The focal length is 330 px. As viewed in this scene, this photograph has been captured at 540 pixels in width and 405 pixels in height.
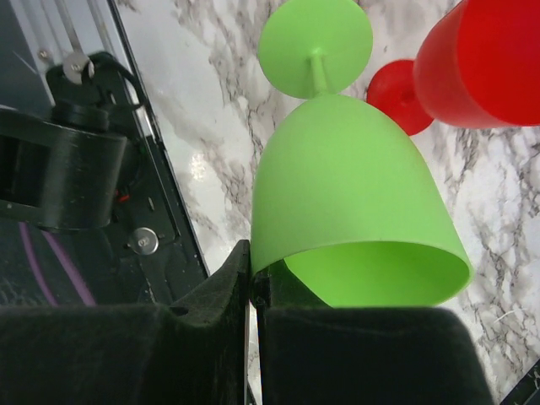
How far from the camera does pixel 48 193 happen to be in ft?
0.67

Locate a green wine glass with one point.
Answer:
(349,202)

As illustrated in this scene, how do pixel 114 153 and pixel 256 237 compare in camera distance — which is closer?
pixel 256 237

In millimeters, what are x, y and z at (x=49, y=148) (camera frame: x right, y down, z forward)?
(-134, -34, 198)

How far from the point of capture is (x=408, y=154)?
0.12m

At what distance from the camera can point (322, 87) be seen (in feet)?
0.63

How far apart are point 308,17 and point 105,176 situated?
165 mm

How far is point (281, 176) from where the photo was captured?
0.13m

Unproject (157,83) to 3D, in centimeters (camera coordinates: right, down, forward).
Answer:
(-11.3, -12.0, 32.8)

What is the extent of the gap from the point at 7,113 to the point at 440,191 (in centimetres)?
36.8

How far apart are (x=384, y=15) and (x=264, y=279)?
1.048 ft

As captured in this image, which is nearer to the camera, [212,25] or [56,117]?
[56,117]

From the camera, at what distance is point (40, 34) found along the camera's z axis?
319 mm

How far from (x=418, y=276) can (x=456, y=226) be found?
0.795ft

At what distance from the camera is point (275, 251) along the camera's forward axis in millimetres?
108

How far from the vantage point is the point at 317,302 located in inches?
3.16

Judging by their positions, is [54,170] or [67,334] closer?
[67,334]

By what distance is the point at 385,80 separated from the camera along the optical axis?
1.062 ft
